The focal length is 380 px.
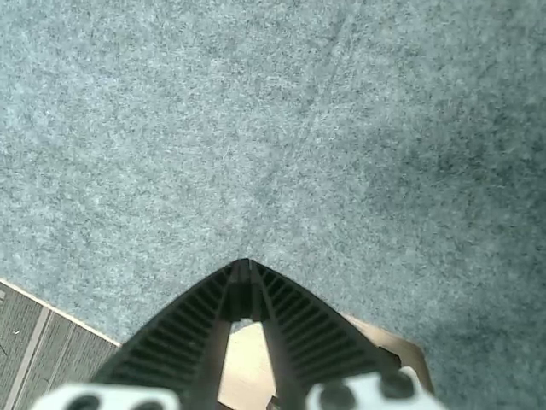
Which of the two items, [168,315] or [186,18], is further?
[186,18]

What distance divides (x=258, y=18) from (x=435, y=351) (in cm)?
22.3

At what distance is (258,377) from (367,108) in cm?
18.7

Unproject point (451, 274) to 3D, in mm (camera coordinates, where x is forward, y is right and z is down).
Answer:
(227, 106, 40)

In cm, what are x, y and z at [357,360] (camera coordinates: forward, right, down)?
(8.4, 1.9, 3.4)

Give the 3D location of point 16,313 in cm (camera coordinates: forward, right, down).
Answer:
(107.8, -71.2, 30.0)

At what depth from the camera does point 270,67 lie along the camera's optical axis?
0.228 m

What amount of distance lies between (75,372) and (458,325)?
116.5cm

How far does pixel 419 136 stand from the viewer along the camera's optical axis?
0.724 feet

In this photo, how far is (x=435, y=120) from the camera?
0.717 feet

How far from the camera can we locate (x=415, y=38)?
0.703 feet

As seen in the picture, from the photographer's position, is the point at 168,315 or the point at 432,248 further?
the point at 432,248

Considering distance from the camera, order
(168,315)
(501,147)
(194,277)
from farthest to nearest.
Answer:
(194,277)
(501,147)
(168,315)

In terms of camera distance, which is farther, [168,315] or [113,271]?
[113,271]

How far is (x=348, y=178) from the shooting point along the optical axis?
0.751 ft

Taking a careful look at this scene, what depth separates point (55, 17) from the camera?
24.4 cm

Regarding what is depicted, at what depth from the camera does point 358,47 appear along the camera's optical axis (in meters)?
0.219

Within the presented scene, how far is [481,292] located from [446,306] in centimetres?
2.1

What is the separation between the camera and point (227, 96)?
23.4cm

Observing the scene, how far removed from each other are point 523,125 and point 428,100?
53 millimetres

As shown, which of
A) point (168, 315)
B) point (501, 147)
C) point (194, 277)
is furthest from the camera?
point (194, 277)

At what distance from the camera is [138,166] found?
0.814ft

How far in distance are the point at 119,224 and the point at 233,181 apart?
83 mm
